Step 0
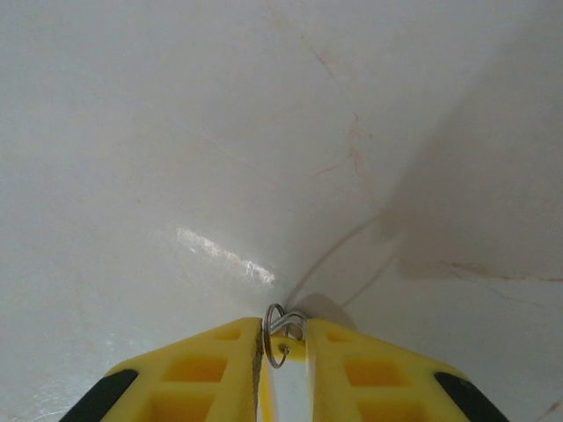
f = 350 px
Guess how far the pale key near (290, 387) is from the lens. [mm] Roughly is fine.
~113 mm.
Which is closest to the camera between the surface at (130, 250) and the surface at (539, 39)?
The surface at (539, 39).
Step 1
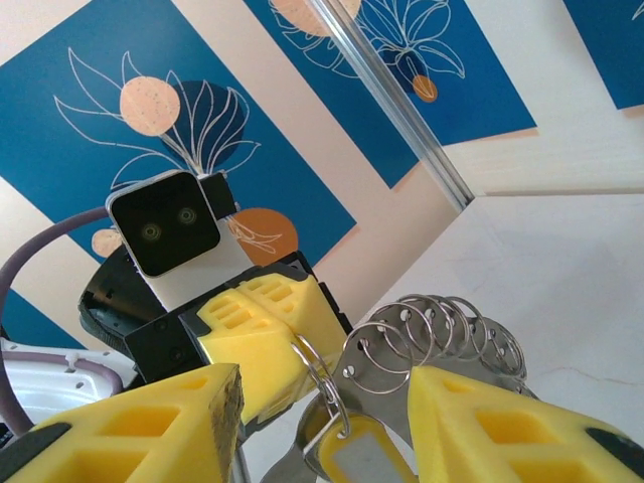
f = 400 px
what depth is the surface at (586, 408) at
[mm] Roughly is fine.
~391 mm.
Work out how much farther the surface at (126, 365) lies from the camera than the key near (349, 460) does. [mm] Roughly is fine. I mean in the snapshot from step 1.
~197 mm.
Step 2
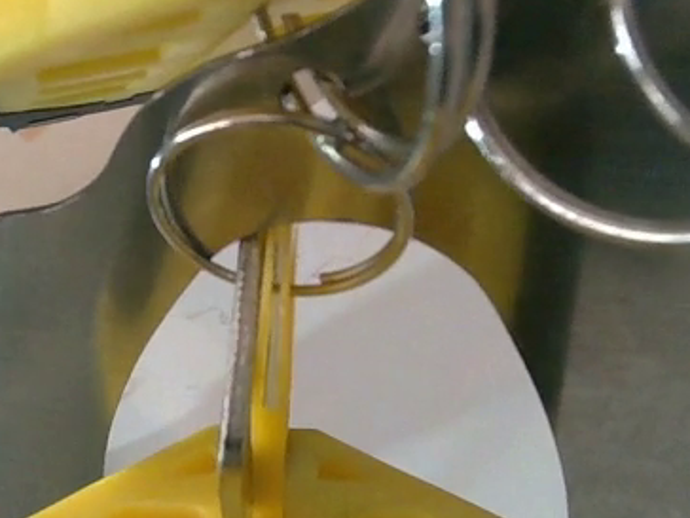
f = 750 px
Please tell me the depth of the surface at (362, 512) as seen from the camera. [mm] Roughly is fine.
~74 mm.
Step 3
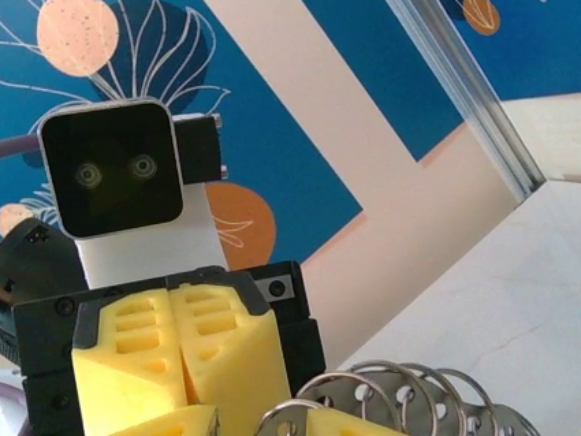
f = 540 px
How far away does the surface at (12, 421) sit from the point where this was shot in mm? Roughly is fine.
~286 mm.
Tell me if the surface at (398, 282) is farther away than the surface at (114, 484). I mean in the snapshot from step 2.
Yes.
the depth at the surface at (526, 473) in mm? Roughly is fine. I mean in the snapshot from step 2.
~385 mm.
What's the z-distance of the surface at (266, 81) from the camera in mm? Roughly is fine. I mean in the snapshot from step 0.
~96 mm.
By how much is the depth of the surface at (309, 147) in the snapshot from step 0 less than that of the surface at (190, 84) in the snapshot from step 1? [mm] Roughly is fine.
628 mm.
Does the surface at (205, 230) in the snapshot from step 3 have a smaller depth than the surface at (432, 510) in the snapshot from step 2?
No.
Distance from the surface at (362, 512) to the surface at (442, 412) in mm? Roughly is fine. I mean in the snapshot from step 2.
~362 mm.
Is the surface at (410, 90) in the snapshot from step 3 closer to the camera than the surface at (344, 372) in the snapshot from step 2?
No.
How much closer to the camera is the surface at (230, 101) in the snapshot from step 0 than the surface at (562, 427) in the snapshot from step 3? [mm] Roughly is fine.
374 mm.
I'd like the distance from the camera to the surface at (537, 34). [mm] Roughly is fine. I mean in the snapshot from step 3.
~662 mm.
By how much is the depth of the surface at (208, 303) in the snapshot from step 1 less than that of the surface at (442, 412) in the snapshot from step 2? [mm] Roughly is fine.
257 mm.
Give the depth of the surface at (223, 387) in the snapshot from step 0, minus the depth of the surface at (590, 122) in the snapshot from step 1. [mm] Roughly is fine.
-499 mm.
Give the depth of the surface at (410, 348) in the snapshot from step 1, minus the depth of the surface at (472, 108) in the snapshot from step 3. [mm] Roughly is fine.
-702 mm.
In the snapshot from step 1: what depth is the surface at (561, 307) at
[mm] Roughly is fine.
~502 mm.
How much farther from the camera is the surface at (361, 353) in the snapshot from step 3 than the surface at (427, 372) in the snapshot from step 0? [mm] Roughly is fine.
688 mm.
